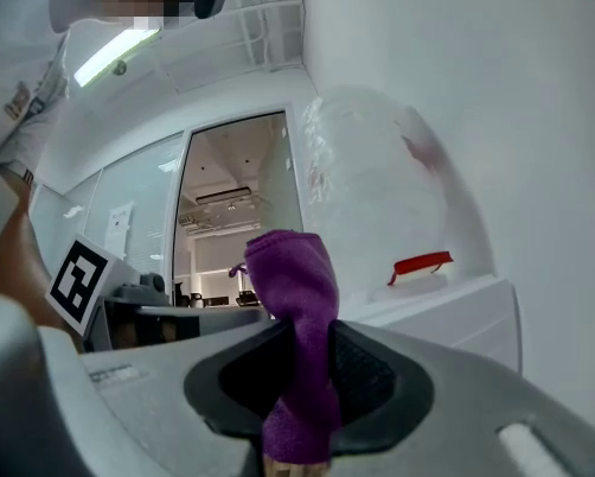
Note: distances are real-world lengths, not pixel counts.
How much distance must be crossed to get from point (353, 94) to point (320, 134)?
131 mm

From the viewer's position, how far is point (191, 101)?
5.194ft

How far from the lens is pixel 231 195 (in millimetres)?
3656

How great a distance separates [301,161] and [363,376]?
1.253 m

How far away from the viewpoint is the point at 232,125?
146.8 cm

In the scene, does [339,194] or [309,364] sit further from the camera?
[339,194]

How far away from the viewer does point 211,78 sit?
65.34 inches

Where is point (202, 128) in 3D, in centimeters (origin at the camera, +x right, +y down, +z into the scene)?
(-91.9, -101.6, 142.2)

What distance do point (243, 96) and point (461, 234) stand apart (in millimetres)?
2073

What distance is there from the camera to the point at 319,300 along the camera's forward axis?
101 millimetres

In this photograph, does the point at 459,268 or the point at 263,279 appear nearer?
the point at 263,279

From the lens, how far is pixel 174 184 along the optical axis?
48.83 inches

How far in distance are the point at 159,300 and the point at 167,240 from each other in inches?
47.51

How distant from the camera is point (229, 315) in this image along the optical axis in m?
0.132

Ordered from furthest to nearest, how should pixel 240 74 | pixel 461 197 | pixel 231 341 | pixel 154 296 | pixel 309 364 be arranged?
pixel 240 74 > pixel 461 197 > pixel 154 296 > pixel 309 364 > pixel 231 341

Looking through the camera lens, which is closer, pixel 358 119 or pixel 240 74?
pixel 358 119

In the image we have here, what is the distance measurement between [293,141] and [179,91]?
200.5 centimetres

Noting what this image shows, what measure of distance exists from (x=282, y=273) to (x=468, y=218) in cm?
33.4

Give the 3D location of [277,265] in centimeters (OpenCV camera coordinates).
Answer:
(-1.1, 1.6, 10.4)

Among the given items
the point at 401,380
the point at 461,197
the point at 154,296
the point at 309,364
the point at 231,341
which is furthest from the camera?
the point at 461,197

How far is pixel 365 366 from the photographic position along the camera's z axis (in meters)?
0.067

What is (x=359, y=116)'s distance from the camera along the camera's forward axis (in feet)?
0.867

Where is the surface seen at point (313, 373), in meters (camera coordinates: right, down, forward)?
(0.009, 0.083, 0.097)
